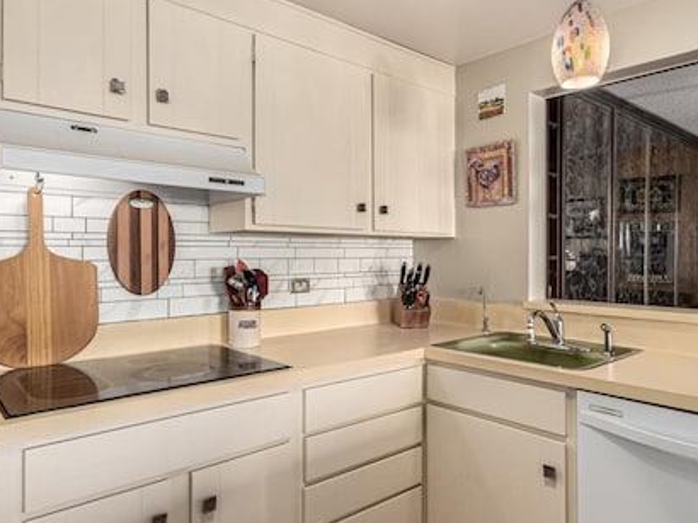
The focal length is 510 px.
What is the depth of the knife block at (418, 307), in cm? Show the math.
Endpoints: (420, 287), (420, 328)
True size ≈ 21.0 cm
Size in the image = 328 − 287 = 41 px
Distance = focal length × true size ÷ size in the image = 510 × 21.0 ÷ 41 = 261.2 cm
